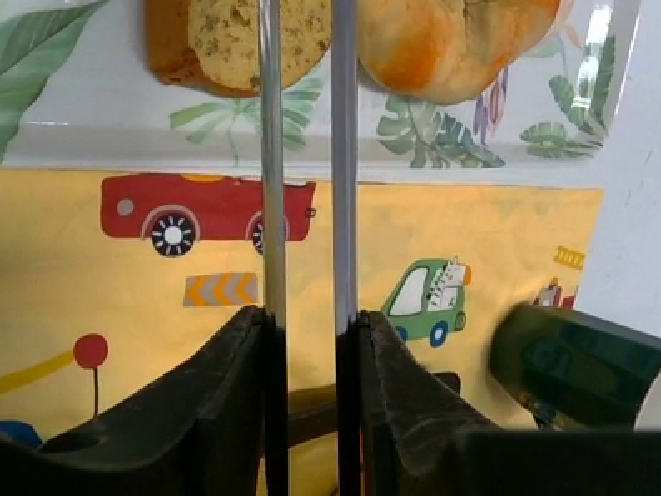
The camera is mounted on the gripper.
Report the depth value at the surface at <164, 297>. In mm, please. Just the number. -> 263
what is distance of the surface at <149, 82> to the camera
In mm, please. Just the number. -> 231
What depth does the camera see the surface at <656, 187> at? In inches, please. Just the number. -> 23.3
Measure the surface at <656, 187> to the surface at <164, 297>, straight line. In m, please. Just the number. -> 0.497
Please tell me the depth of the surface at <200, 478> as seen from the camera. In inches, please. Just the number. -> 3.1
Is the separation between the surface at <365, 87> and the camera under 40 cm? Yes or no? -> Yes
